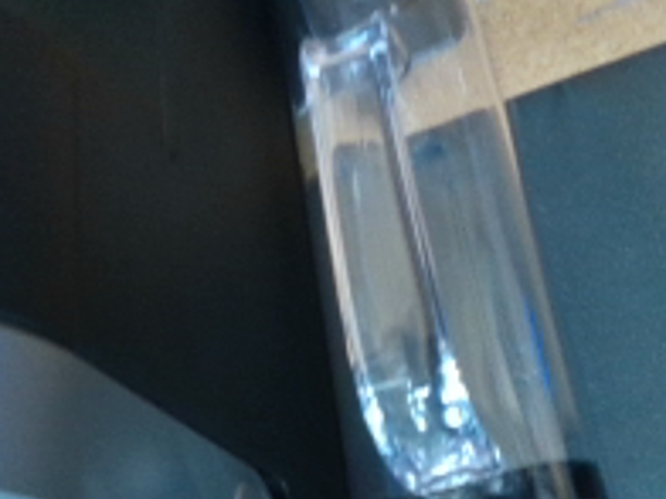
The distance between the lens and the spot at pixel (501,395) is 0.286 meters.
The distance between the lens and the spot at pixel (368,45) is 0.319 meters.
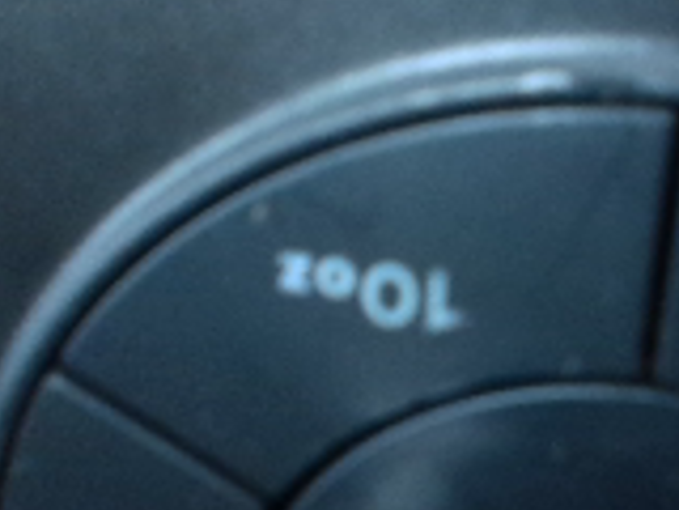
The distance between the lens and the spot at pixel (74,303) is 0.064 meters.
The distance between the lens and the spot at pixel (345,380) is 0.061 meters.
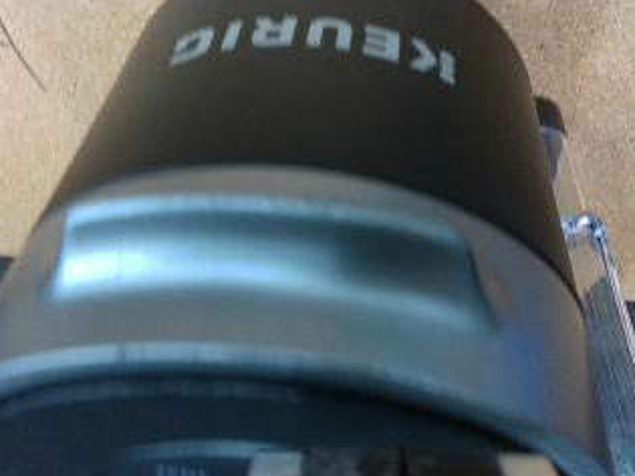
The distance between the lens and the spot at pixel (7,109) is 0.450 meters.
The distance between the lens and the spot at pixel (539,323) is 0.091 meters.
